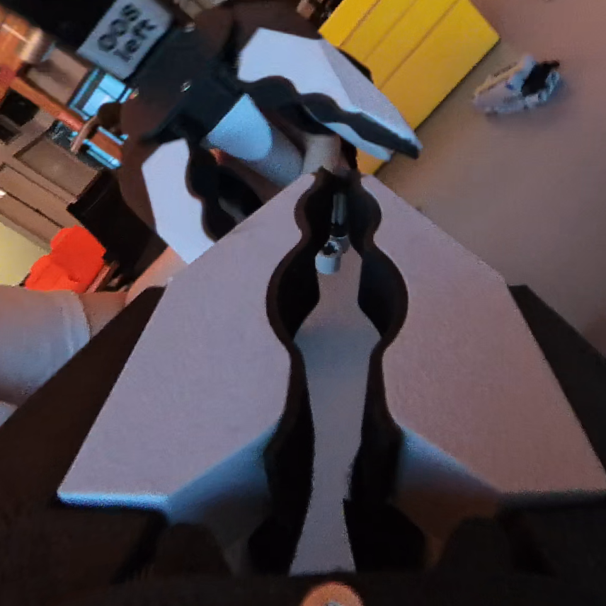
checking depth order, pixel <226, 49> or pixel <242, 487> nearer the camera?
Pixel <242, 487> is nearer the lens.

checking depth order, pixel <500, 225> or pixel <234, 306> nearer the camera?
Pixel <234, 306> is nearer the lens.

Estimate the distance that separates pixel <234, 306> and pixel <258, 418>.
Looks like 22 mm.

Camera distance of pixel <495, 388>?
Maybe 77 mm.

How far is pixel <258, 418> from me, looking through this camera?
It's about 76 mm away.

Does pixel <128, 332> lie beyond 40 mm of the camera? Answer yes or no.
yes

